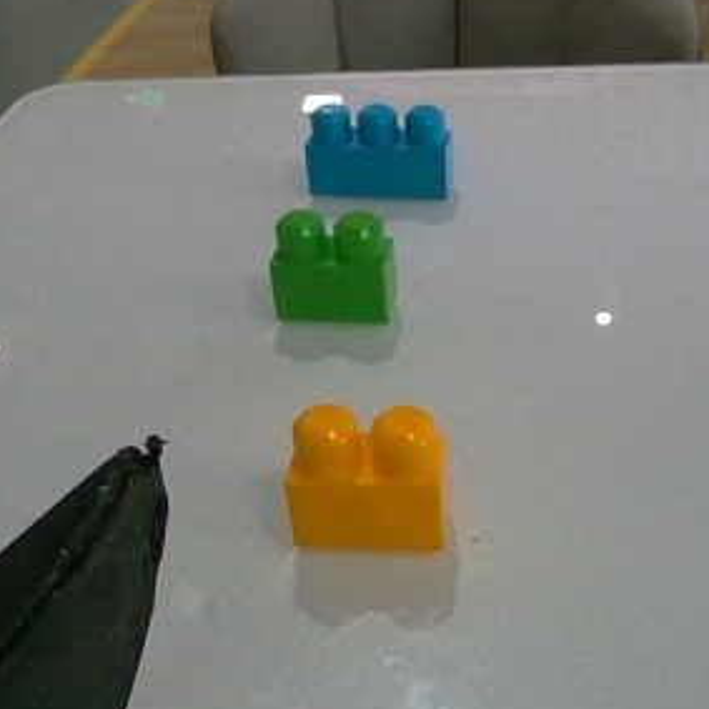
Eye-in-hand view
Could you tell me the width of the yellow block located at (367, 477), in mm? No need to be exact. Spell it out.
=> Sixty-five millimetres.
